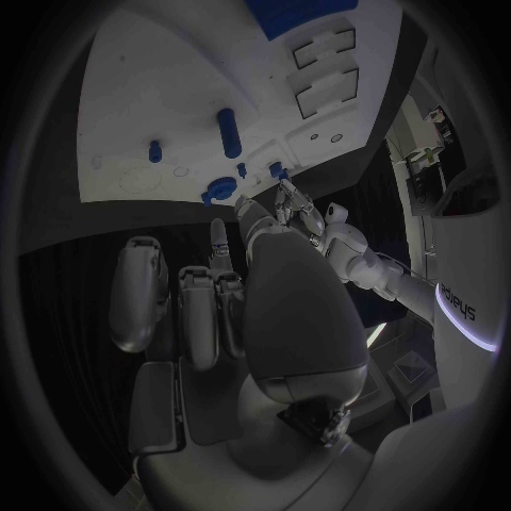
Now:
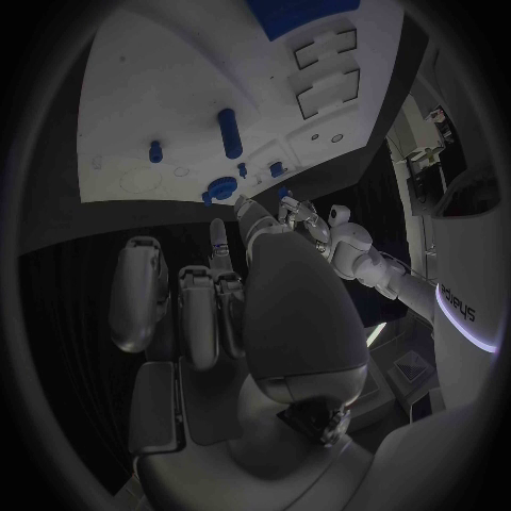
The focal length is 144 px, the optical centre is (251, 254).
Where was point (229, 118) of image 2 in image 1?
[228, 118]
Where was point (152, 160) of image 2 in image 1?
[152, 160]
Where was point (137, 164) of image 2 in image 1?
[137, 164]
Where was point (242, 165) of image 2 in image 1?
[241, 165]
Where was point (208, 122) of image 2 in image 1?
[207, 122]
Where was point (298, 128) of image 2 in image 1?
[297, 128]
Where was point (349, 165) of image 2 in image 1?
[349, 165]
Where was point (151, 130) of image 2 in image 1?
[151, 130]
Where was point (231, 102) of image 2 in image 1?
[230, 102]
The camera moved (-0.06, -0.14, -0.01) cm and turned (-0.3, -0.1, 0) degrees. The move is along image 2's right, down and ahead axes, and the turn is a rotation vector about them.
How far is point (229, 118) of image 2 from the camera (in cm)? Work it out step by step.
In image 1: (228, 118)
Lens distortion: small
With the camera's turn undone = (228, 118) rotated by (0.3, 0.1, 0) degrees = (228, 117)
Shift in x = 228 − 229 = -1 px, too small to triangulate
Depth ≈ 11.1 cm
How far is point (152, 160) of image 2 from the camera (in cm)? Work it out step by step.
In image 1: (152, 160)
Lens distortion: too large to triangulate
Depth ≈ 11.0 cm
